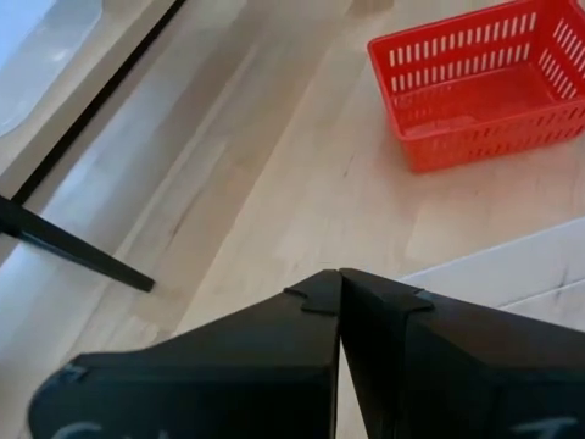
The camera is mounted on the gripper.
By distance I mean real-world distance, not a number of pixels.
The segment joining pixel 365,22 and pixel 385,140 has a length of 7in.
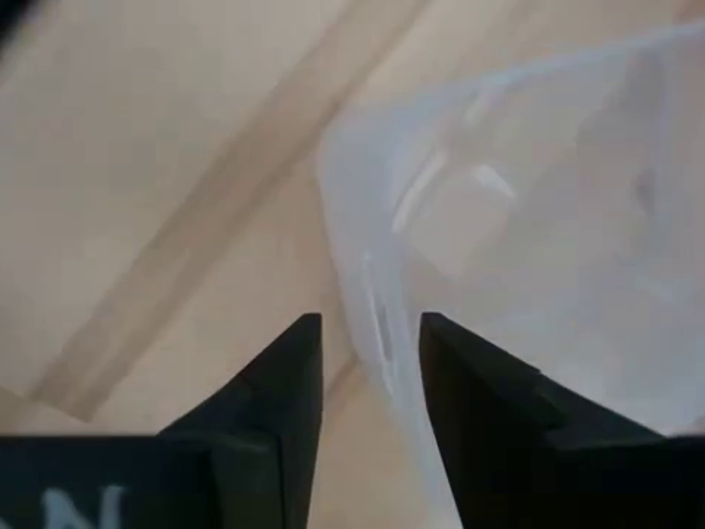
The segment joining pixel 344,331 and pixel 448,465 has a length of 5in.
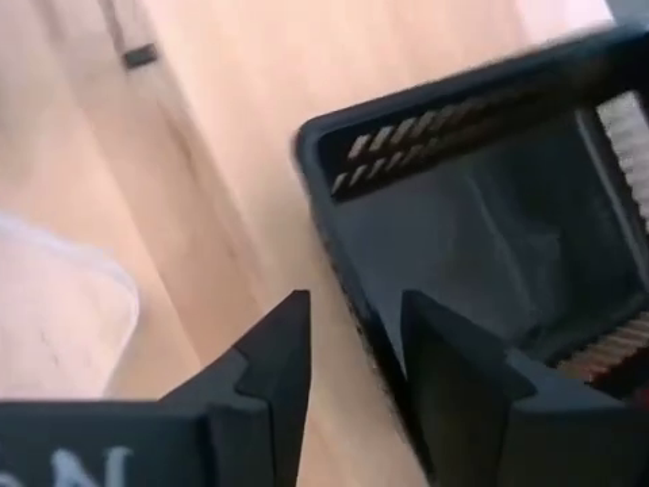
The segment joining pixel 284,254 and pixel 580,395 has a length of 10in.
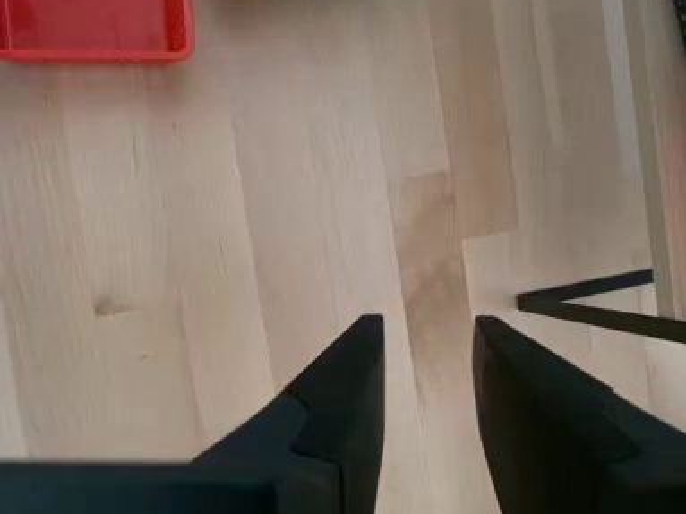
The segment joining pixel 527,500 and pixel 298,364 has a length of 12in.
